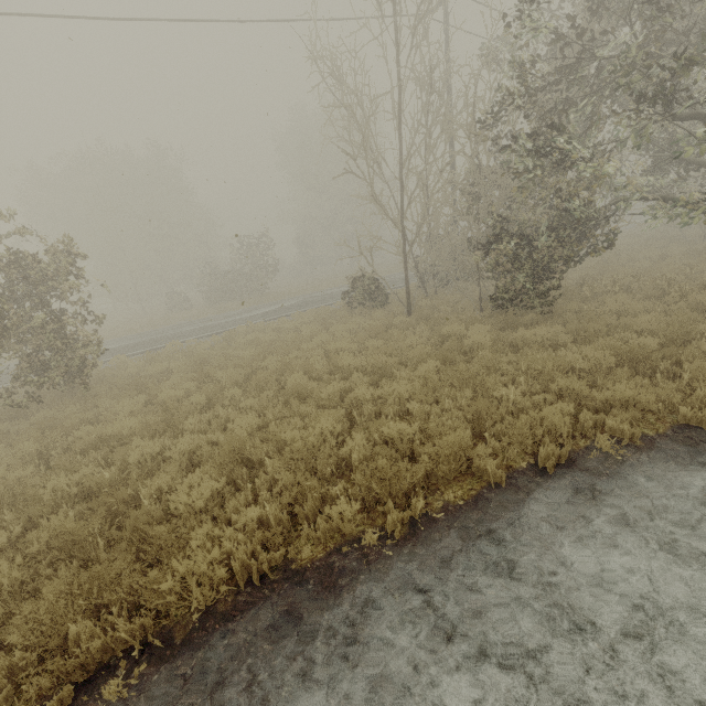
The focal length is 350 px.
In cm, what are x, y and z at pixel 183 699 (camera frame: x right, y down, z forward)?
(-146, 299, 304)

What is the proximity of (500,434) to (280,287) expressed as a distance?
108 ft

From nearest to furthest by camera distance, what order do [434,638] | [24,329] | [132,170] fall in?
[434,638]
[24,329]
[132,170]

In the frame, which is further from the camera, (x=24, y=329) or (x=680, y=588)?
(x=24, y=329)

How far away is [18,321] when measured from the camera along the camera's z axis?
8.81m

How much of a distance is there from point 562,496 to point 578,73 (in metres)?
10.1

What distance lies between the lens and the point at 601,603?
3.30m

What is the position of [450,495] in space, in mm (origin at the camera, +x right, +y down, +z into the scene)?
(1287, 1883, 4652)

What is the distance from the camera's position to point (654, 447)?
4.98 metres

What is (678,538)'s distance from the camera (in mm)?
3746

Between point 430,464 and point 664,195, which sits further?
point 664,195

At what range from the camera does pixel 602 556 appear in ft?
12.1

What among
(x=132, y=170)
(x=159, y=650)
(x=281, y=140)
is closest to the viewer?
(x=159, y=650)

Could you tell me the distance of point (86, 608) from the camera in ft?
11.7

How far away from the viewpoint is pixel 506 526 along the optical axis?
4.20 m

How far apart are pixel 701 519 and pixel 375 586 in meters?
3.67

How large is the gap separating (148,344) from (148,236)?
65.8 feet

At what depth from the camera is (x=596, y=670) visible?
113 inches

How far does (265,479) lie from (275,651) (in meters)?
2.37

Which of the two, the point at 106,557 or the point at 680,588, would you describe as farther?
the point at 106,557
